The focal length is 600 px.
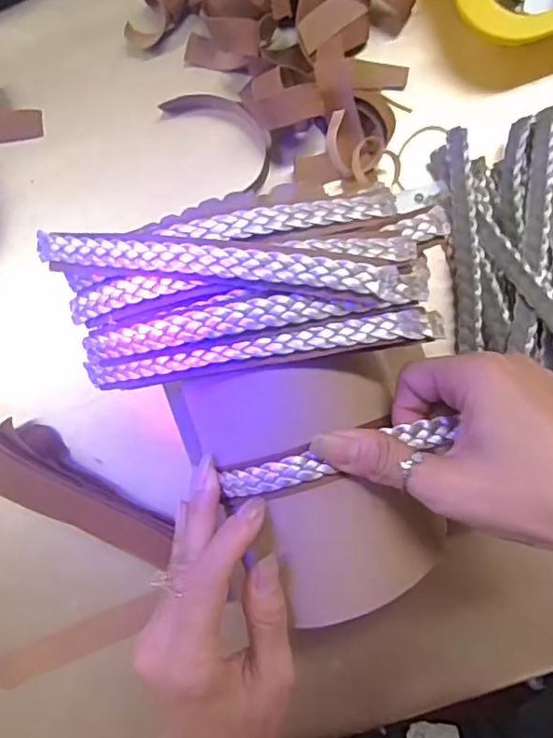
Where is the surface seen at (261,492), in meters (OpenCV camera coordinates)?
(-0.007, 0.056, 0.274)

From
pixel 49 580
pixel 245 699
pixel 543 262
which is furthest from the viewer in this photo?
pixel 49 580

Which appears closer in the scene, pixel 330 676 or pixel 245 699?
pixel 245 699

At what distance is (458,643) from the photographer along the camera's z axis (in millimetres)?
372

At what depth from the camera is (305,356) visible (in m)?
0.27

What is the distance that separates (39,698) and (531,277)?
404mm

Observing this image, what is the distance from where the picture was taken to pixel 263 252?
0.26 metres

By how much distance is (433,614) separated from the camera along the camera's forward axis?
1.208ft

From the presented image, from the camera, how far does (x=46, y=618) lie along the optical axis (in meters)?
0.39

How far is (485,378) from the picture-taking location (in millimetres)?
255

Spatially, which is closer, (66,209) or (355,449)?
(355,449)

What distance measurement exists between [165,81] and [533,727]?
0.48 meters

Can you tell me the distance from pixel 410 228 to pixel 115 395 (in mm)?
218

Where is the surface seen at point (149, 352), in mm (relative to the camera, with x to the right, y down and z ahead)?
(-59, -8, 274)

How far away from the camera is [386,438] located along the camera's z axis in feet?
0.87

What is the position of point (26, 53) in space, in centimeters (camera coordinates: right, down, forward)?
(-17.3, -21.8, 40.7)

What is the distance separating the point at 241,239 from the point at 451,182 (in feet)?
0.55

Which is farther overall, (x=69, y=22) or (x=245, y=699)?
(x=69, y=22)

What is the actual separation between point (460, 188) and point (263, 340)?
17.6 centimetres

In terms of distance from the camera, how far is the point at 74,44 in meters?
0.41

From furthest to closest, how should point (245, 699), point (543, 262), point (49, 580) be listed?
point (49, 580) → point (543, 262) → point (245, 699)

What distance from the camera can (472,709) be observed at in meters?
0.39

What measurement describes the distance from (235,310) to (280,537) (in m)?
0.10
